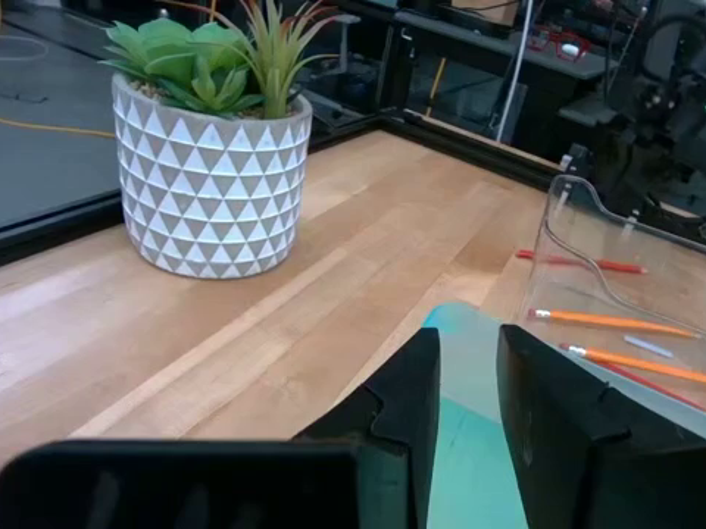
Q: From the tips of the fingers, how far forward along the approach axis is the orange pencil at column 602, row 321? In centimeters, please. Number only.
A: 30
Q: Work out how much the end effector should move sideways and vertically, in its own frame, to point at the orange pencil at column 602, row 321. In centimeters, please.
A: right by 15, then down by 14
